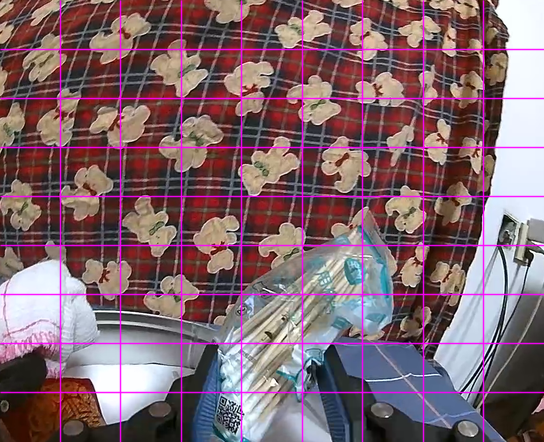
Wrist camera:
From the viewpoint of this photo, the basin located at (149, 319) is 0.245 meters away.
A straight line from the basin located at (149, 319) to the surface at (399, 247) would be 0.365 meters long.
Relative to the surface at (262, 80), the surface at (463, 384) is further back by 0.179 meters.
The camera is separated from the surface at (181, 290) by 0.384 meters.
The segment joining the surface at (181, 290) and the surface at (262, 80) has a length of 0.300 meters.
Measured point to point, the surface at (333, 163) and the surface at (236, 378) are 0.339 meters apart.
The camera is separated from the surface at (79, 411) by 0.114 meters.
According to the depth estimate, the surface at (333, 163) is 0.392 meters from the camera.
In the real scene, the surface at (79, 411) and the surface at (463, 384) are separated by 0.771 meters, point to point.
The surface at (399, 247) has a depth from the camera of 0.431 meters.
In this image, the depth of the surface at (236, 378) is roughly 0.097 meters.
